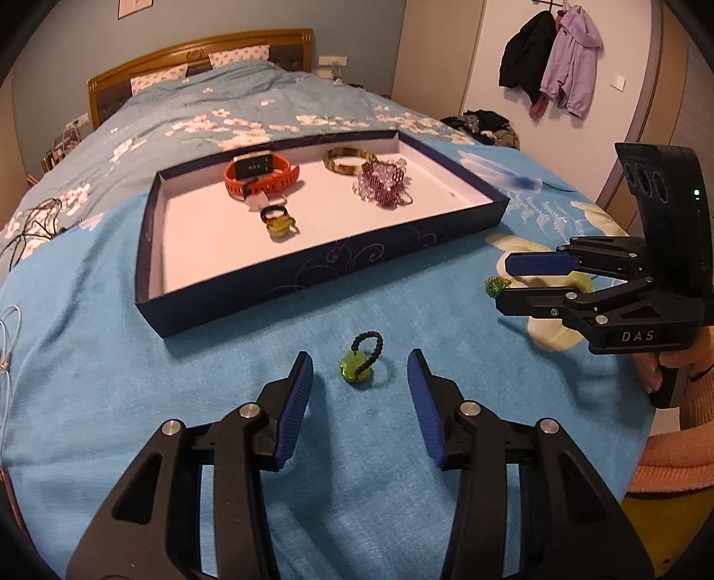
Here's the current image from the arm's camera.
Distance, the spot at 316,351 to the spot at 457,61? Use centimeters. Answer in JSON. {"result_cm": 227.7}
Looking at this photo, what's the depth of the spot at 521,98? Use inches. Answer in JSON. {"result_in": 46.7}
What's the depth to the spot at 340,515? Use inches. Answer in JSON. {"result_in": 3.4}
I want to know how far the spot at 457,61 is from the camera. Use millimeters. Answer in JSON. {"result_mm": 1434}
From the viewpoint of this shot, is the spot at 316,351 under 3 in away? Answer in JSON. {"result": false}
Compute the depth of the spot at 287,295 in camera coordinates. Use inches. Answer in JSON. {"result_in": 6.3}
